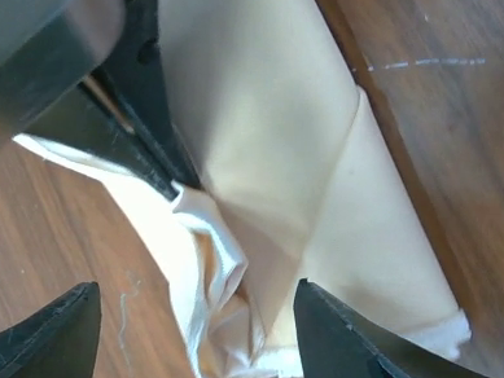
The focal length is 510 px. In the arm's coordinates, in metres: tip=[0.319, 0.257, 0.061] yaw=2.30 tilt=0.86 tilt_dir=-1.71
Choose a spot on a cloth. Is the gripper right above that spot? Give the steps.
Cloth: pixel (303, 198)
Where the gripper would land: (244, 269)
Gap right in the image: about 0.012 m
Gap up in the image: about 0.022 m
Image right, in the arm's axes = (cos(yaw), sin(yaw)) = (cos(2.30), sin(2.30)) = (-0.666, 0.746)
Image up, in the arm's axes = (-sin(yaw), cos(yaw)) = (-0.746, -0.666)
Move = gap right * image right + gap up * image up = 0.012 * (-0.666, 0.746) + 0.022 * (-0.746, -0.666) = (-0.024, -0.006) m
Goal = tip + move = (0.319, 0.257) + (-0.024, -0.006) = (0.295, 0.251) m
Length of the move = sqrt((-0.024)^2 + (-0.006)^2) = 0.025 m
Lined up (within 0.02 m)? 0.025 >= 0.02, so no
